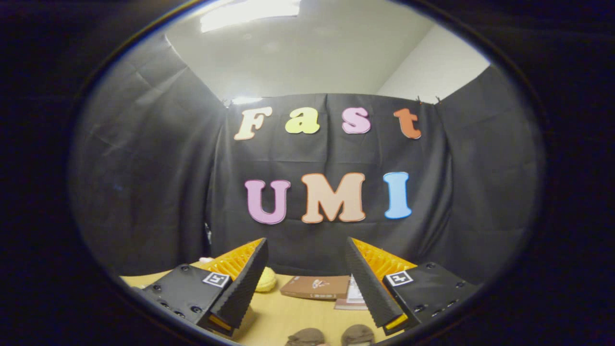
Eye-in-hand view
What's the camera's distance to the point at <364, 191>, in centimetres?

84.6 cm

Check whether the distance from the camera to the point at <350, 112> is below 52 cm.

no

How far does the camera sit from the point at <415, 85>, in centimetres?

123.2 cm

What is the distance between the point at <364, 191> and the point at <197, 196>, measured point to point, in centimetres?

106.5 cm

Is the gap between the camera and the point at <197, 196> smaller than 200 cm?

yes

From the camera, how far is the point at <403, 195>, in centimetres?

79.5 cm

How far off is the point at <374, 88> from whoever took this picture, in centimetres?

221.2 cm

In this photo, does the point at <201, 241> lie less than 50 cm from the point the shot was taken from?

no

